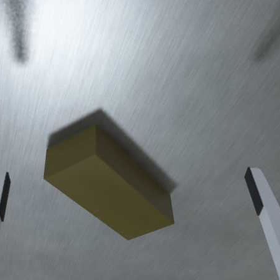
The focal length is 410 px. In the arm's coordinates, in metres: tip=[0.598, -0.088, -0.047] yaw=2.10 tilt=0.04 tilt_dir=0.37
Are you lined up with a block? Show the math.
Block: pixel (108, 183)
Spot straight below the gripper: (123, 100)
Offset right in the image ≈ -0.008 m
Offset up in the image ≈ -0.035 m
Image right, in the arm's axes = (cos(yaw), sin(yaw)) = (cos(2.10), sin(2.10)) = (-0.505, 0.863)
Image up, in the arm's axes = (-sin(yaw), cos(yaw)) = (-0.863, -0.505)
Move = offset right · image right + offset up · image up = -0.008 · (-0.505, 0.863) + (-0.035) · (-0.863, -0.505) = (0.034, 0.011) m
Goal = tip + move = (0.598, -0.088) + (0.034, 0.011) = (0.632, -0.077) m
Length of the move = √(0.034² + 0.011²) = 0.036 m
Lined up (within 0.02 m)? 0.036 ≥ 0.02, so no
